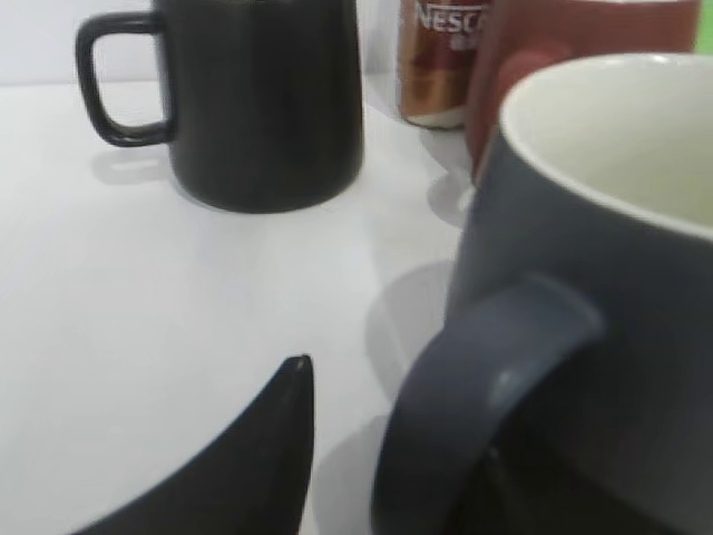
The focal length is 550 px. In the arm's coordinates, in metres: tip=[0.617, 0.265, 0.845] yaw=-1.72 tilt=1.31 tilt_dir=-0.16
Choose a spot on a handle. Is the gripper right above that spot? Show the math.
Handle: at (498, 331)
Spot straight below the gripper: (364, 476)
Error right in the image ≈ 0.018 m
Error up in the image ≈ -0.014 m (measured in the arm's xy plane; from this camera angle, the point appears above the landing spot)
Image right, in the arm's axes = (cos(yaw), sin(yaw)) = (cos(-1.72), sin(-1.72)) = (-0.149, -0.989)
Image up, in the arm's axes = (-sin(yaw), cos(yaw)) = (0.989, -0.149)
Move = error right * image right + error up * image up = 0.018 * (-0.149, -0.989) + (-0.014) * (0.989, -0.149) = (-0.017, -0.016) m
New position = tip + move = (0.617, 0.265) + (-0.017, -0.016) = (0.600, 0.249) m
Distance to move = sqrt((-0.017)^2 + (-0.016)^2) = 0.023 m
Lined up (within 0.02 m)? 0.023 >= 0.02, so no
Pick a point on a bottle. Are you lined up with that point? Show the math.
Bottle: at (441, 30)
Spot straight below the gripper: (364, 476)
Error right in the image ≈ 0.038 m
Error up in the image ≈ 0.218 m
Image right, in the arm's axes = (cos(yaw), sin(yaw)) = (cos(-1.72), sin(-1.72)) = (-0.149, -0.989)
Image up, in the arm's axes = (-sin(yaw), cos(yaw)) = (0.989, -0.149)
Move = error right * image right + error up * image up = 0.038 * (-0.149, -0.989) + 0.218 * (0.989, -0.149) = (0.210, -0.070) m
New position = tip + move = (0.617, 0.265) + (0.210, -0.070) = (0.827, 0.195) m
Distance to move = sqrt(0.210^2 + (-0.070)^2) = 0.221 m
Lined up (within 0.02 m)? 0.221 >= 0.02, so no
